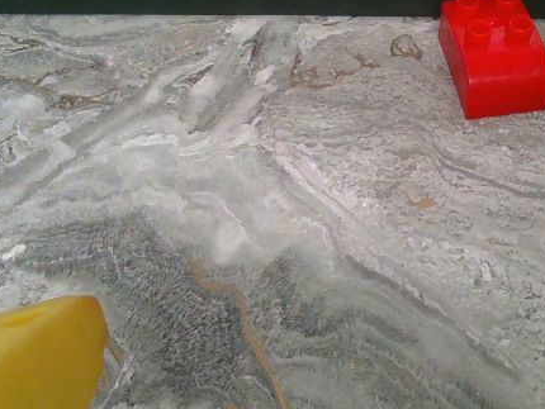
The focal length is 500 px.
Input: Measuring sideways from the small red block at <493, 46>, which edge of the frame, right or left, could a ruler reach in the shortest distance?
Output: right
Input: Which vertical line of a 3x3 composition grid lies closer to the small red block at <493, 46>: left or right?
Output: right
